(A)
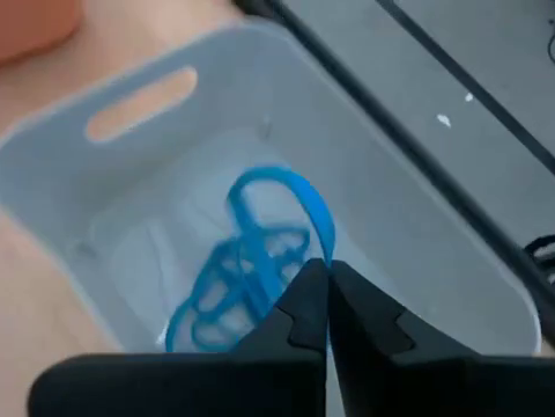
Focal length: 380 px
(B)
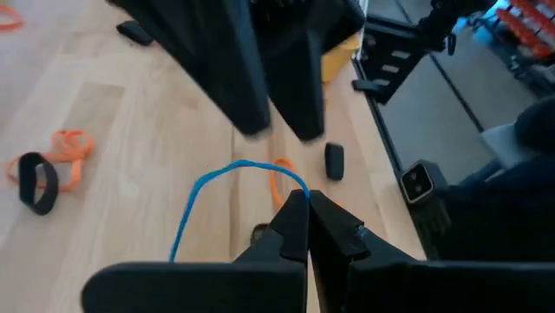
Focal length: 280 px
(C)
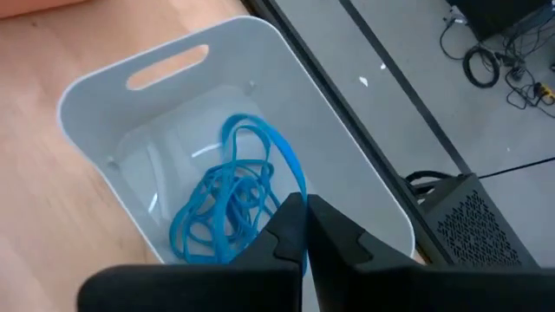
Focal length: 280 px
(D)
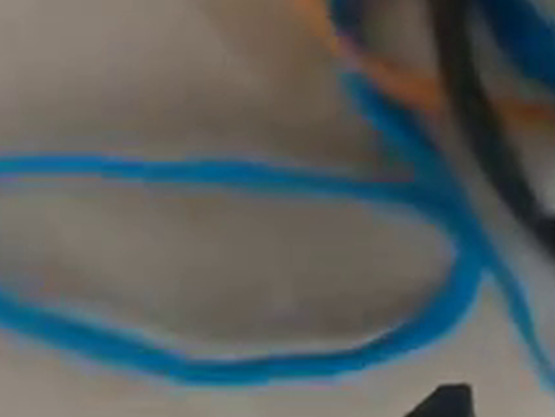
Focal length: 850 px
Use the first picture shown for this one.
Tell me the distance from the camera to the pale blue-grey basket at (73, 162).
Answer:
17.5 cm or so.
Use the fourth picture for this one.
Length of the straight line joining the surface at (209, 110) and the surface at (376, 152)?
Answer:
Straight line: 2.3 cm.
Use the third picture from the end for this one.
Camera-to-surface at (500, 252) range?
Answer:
The camera is 35.5 cm from the surface at (500, 252).
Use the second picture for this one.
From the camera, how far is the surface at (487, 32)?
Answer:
Estimated at 305.2 cm.
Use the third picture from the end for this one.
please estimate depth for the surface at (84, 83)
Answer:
About 35.1 cm from the camera.
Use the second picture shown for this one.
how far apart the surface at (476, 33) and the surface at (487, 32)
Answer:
About 12.8 cm apart.
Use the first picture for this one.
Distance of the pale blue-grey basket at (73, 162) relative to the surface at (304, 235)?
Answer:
The distance is about 12.7 cm.
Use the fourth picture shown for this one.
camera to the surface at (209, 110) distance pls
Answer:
11.7 cm from the camera.
